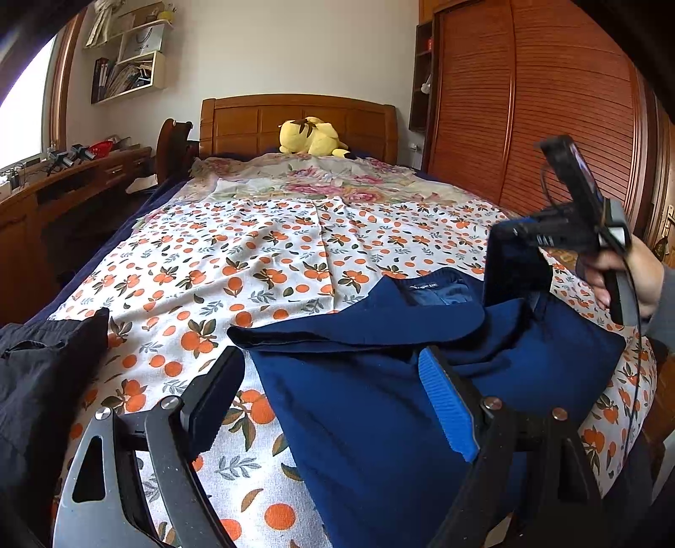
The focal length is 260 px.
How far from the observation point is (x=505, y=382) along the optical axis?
0.183 m

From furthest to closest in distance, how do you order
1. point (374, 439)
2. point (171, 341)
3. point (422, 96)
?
point (422, 96) > point (171, 341) > point (374, 439)

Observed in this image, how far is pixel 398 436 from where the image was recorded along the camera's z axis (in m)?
0.152

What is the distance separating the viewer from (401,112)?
66.23 inches

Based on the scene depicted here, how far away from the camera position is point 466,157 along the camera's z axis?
119.3 cm

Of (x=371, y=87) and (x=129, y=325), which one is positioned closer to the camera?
(x=129, y=325)

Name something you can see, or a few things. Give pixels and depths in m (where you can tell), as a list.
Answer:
- yellow plush toy (312, 137): 1.384 m
- large dark blue garment (380, 405): 0.177 m
- orange-print sheet (262, 261): 0.418 m
- wooden wardrobe (540, 110)
- desk (63, 181)
- floral blanket (321, 181)

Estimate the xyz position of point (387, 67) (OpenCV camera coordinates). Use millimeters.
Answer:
(425, -1650, 1457)

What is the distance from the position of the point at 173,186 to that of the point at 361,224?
83.9cm

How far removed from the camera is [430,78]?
1.263 meters

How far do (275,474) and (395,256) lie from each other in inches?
16.74

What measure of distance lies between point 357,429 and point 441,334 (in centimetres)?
12.0

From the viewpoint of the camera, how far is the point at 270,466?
0.152 metres

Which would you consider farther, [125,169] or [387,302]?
[125,169]

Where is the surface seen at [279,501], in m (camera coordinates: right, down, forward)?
(-0.035, 0.145, 0.125)

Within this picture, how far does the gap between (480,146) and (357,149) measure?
2.833ft

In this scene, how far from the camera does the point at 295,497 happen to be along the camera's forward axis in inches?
5.13

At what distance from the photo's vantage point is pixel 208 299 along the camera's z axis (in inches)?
12.70
